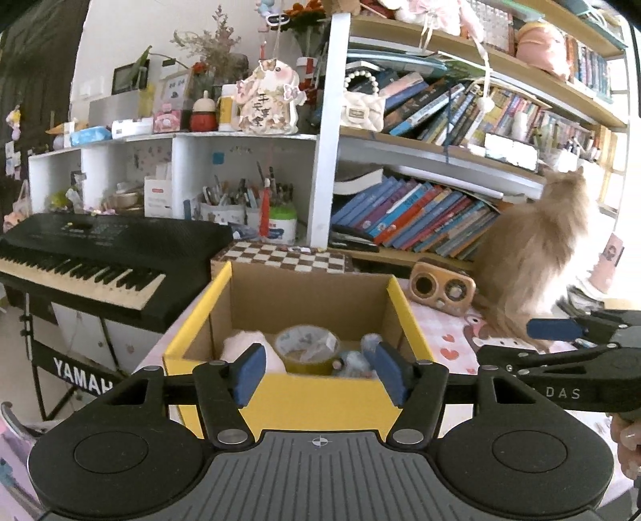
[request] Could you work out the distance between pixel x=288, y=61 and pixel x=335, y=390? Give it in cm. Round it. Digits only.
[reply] 85
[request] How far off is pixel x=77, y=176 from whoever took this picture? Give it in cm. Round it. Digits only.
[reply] 74
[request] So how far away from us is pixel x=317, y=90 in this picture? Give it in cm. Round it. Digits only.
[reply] 60
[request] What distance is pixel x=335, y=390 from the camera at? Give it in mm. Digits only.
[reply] 223
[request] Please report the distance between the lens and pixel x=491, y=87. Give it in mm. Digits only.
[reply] 576
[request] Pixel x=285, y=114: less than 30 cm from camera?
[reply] Nope
